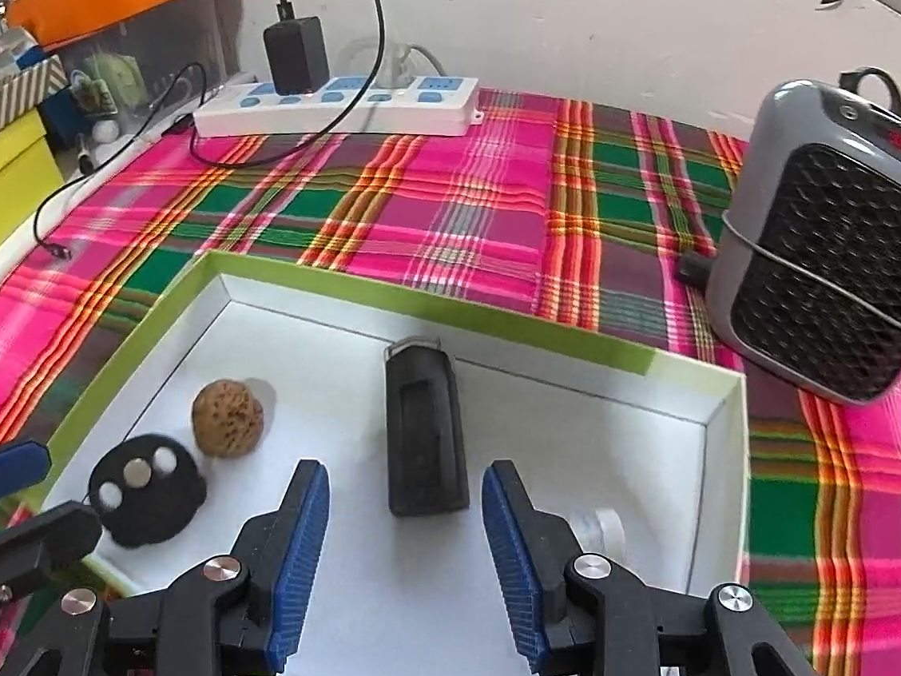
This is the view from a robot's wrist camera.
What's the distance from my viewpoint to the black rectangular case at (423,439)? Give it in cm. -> 16.3 centimeters
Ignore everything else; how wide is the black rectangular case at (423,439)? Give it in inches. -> 1.0 inches
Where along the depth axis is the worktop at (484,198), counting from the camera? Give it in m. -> 0.291 meters
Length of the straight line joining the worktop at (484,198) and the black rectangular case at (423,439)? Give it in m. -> 0.183 meters
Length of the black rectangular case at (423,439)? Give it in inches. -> 2.5 inches
